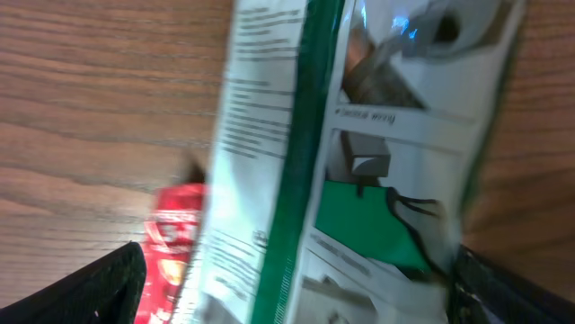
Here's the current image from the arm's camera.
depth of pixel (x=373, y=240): 12.4 centimetres
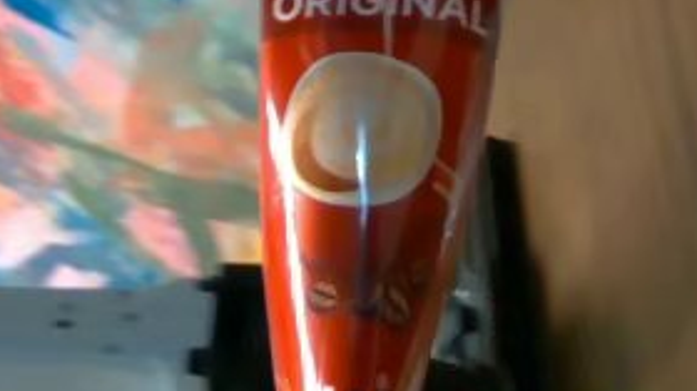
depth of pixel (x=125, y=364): 34.3 centimetres
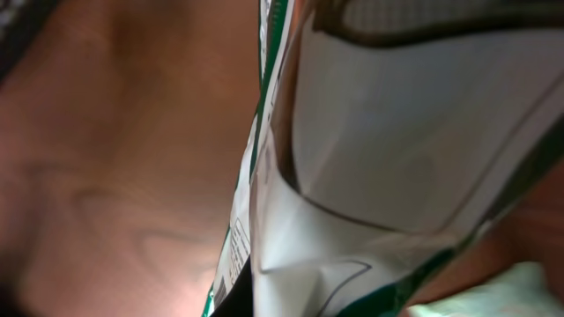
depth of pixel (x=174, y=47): 44.3 centimetres
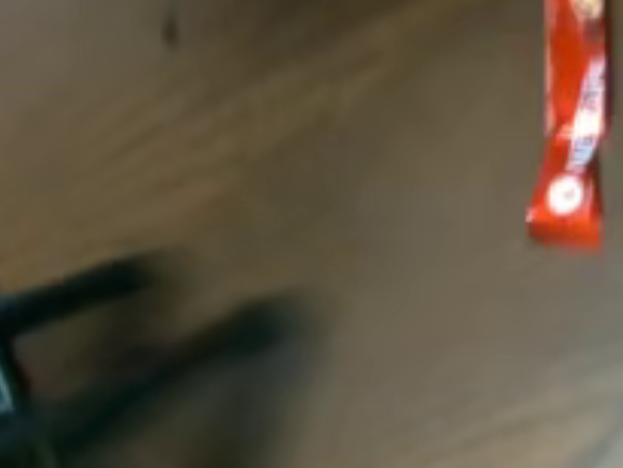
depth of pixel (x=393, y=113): 45.6 centimetres
